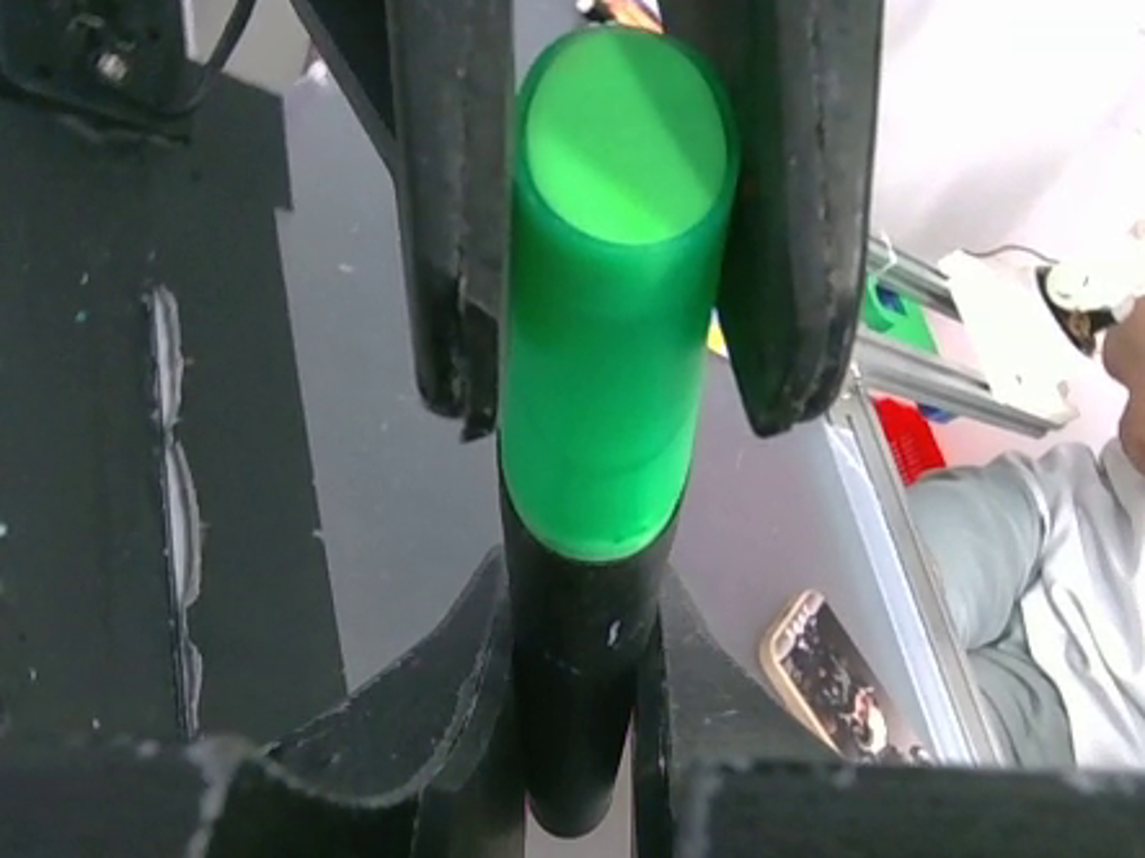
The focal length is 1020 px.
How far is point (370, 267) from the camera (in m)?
0.445
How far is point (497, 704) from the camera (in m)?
0.091
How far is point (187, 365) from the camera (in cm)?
35.7
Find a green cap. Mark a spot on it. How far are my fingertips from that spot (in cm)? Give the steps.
Where the fingertips would meet: at (594, 574), depth ≈ 14.9 cm
Green cap: at (624, 187), depth ≈ 6.1 cm
Ahead = object depth - fingertip depth = 6.1 - 14.9 = -8.8 cm
Right of the fingertips ≈ 0.5 cm
Down from the fingertips ≈ -3.4 cm
Distance = √(ahead² + right² + down²) = √((-8.8)² + 0.5² + (-3.4)²) = 9.4 cm
